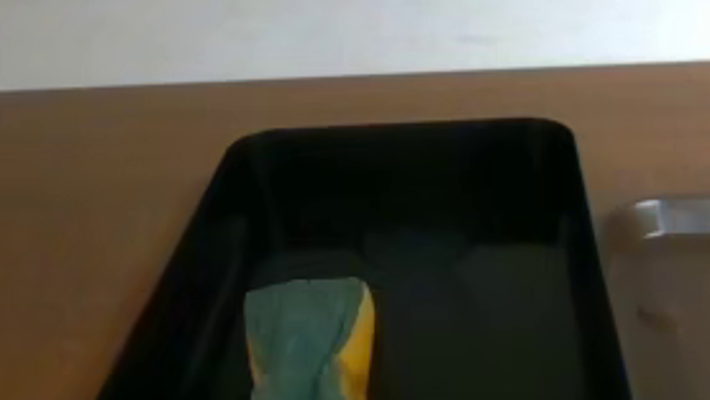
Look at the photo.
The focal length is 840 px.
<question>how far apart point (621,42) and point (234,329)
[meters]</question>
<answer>Roughly 0.353 m in a straight line.</answer>
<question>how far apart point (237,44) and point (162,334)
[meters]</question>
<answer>Roughly 0.331 m in a straight line.</answer>
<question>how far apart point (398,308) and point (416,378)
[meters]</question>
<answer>Roughly 0.046 m in a straight line.</answer>
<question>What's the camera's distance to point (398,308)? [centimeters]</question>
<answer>Looks like 38.5 cm.</answer>
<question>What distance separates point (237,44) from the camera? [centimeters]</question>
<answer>Estimated at 62.9 cm.</answer>
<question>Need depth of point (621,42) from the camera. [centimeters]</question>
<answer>That's 57.9 cm.</answer>
